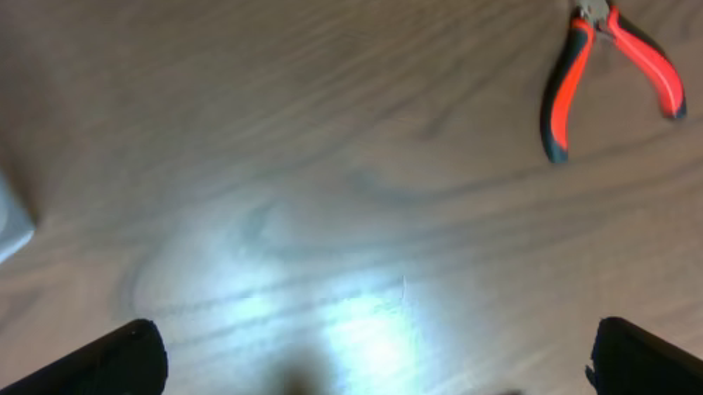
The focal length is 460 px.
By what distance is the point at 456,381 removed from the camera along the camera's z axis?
12.75 inches

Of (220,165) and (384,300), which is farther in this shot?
(384,300)

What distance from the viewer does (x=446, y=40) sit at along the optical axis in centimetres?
25.6

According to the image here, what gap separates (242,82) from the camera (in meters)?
0.260

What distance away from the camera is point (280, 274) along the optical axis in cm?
29.5

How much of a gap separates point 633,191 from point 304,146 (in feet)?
0.695

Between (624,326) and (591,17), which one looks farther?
(591,17)

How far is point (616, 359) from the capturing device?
0.279ft

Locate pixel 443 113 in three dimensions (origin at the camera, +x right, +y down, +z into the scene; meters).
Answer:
(0.055, -0.050, 0.268)

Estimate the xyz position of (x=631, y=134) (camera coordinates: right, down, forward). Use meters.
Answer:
(0.175, -0.039, 0.275)

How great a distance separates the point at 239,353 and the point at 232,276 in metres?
0.057

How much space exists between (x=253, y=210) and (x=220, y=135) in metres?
0.049

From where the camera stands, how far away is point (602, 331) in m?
0.091

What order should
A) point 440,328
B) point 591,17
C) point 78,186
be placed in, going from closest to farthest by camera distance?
point 591,17
point 78,186
point 440,328

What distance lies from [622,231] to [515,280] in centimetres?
7.7

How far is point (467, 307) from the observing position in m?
0.306

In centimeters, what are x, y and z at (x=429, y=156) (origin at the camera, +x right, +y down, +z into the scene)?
(4.8, -2.5, 27.5)

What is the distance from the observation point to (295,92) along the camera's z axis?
262 millimetres

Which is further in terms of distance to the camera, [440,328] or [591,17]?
[440,328]

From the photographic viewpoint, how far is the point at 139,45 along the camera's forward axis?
0.829ft

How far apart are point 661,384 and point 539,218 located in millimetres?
229

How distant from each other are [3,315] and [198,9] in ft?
0.755

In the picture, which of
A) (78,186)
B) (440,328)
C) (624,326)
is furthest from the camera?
(440,328)
